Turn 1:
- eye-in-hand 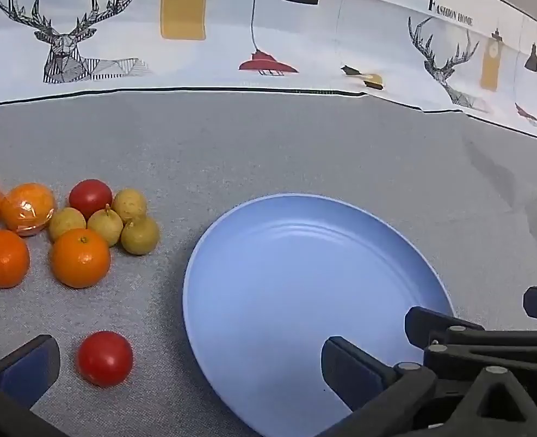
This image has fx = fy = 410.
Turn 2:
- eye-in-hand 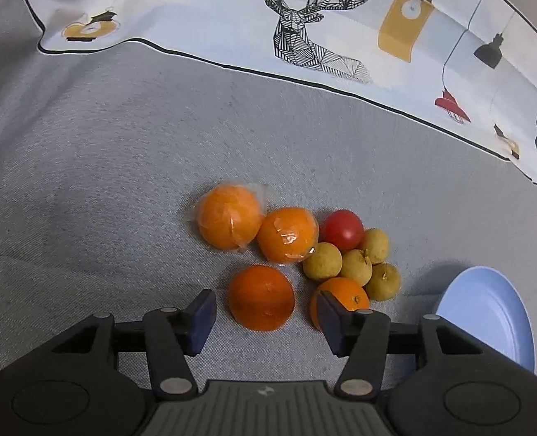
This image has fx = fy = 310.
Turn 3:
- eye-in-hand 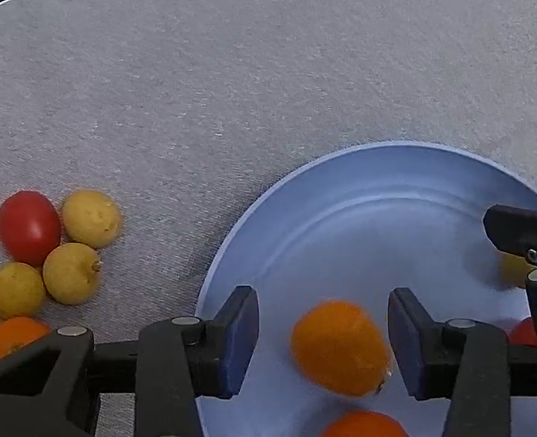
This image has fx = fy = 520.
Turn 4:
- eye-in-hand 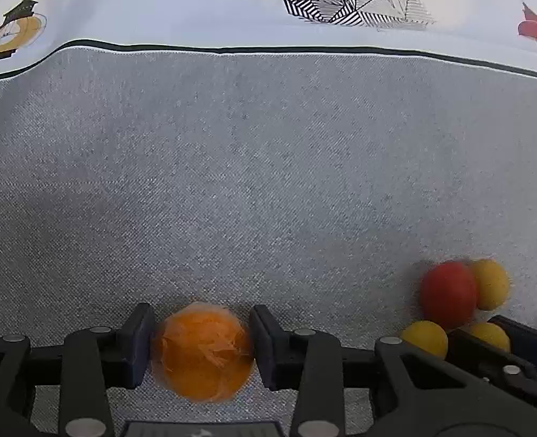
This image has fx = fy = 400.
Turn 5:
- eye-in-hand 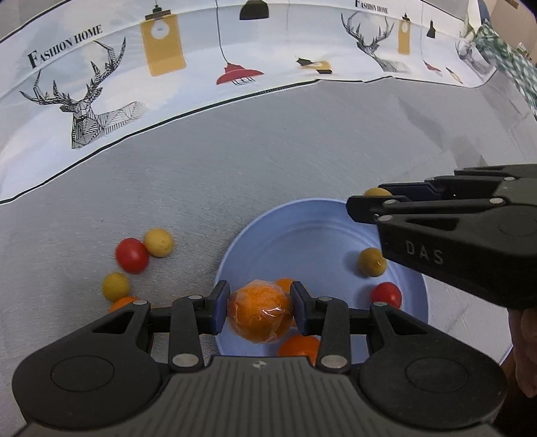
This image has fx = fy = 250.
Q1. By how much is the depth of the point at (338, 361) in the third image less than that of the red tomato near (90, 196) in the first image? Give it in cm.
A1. 7.5 cm

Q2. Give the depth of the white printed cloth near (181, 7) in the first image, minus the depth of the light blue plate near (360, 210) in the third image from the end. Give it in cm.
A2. 23.9 cm

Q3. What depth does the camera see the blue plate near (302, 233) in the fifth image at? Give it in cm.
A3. ~23.7 cm

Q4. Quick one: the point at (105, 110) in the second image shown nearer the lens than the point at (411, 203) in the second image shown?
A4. yes

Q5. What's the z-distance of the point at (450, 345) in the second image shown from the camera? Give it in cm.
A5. ~7.4 cm

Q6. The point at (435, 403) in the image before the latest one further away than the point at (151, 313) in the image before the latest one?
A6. no

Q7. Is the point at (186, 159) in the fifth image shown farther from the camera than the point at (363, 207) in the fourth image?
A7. yes

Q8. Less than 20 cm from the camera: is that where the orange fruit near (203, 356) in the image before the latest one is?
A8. yes

